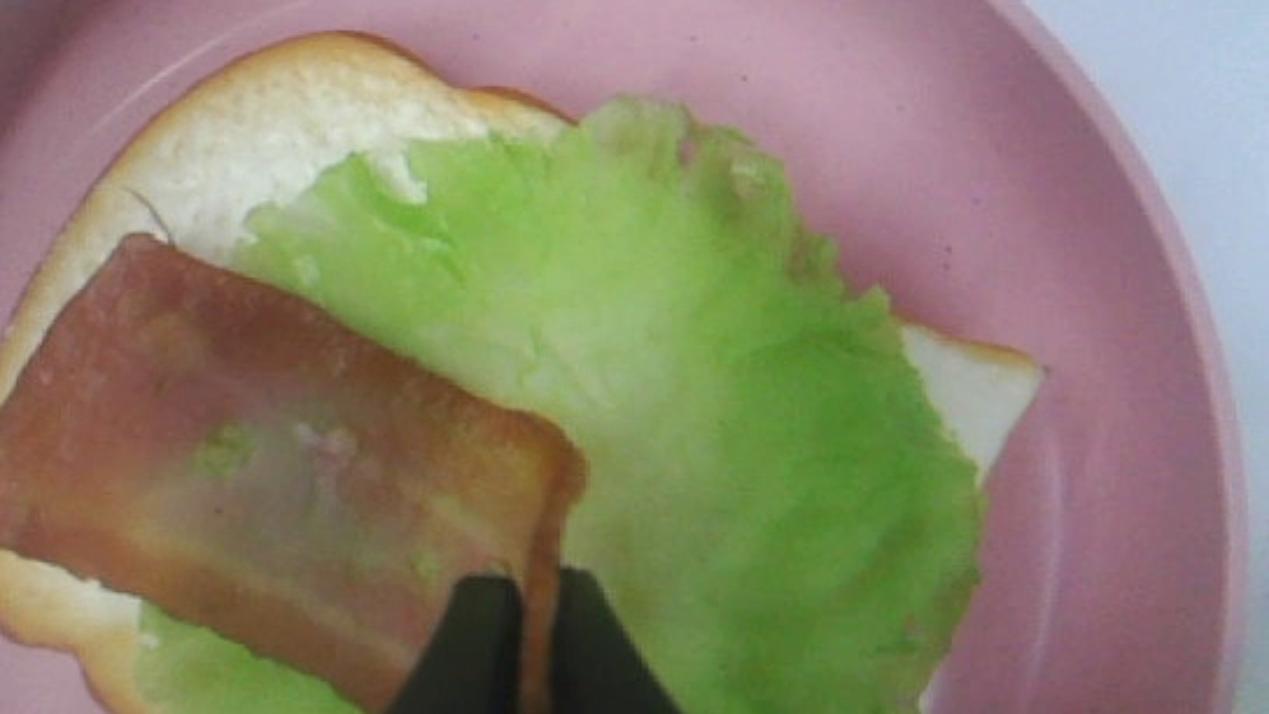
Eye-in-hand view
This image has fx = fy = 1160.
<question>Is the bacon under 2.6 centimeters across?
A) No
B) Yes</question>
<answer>A</answer>
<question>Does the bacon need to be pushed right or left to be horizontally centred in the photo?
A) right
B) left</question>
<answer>A</answer>
